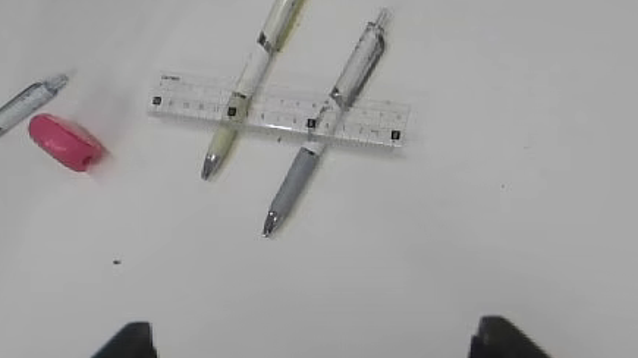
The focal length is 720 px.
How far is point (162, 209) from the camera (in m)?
0.441
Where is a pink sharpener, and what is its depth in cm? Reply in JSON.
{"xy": [63, 140], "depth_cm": 43.0}
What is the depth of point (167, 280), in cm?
43.1
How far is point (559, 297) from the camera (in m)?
0.372
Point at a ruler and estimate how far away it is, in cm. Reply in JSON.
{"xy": [280, 110], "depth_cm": 42.5}
